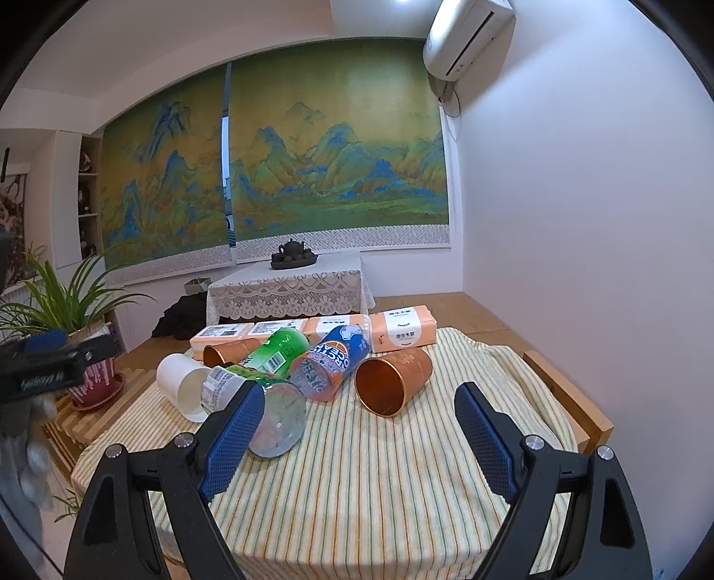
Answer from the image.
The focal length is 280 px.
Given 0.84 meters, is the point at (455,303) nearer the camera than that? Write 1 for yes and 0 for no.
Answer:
0
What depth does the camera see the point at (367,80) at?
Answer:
approx. 1.39 meters
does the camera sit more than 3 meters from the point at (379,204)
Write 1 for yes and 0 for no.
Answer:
0
